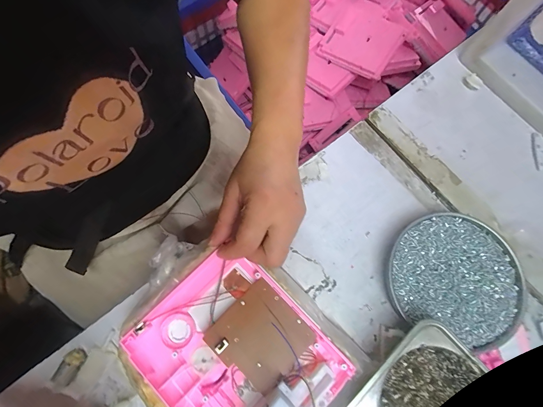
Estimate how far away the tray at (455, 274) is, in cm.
31.7
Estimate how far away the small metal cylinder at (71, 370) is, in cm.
28.3
